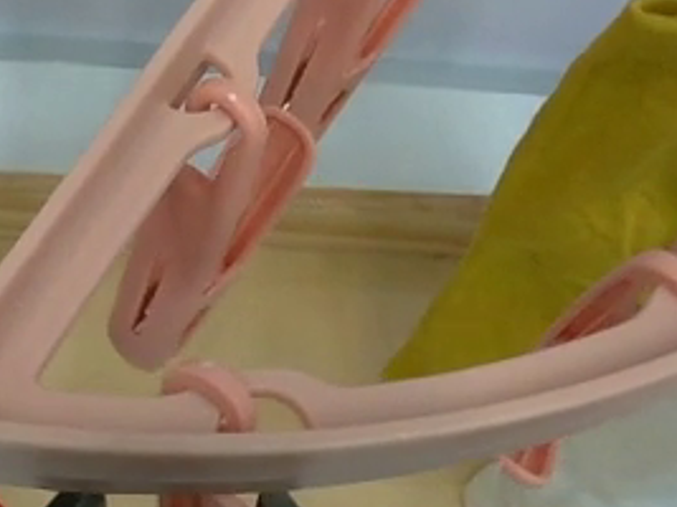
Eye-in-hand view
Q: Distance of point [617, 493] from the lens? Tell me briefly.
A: Measured from the camera, point [617, 493] is 42.3 cm away.
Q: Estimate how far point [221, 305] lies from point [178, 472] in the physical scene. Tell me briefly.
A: The straight-line distance between point [178, 472] and point [221, 305] is 48.3 cm.
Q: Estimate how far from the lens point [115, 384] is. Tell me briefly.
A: Looking through the camera, point [115, 384] is about 53.5 cm away.
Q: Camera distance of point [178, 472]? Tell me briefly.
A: Looking through the camera, point [178, 472] is about 9.5 cm away.
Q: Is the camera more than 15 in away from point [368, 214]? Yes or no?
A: yes
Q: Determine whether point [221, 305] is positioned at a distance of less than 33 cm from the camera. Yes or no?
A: no
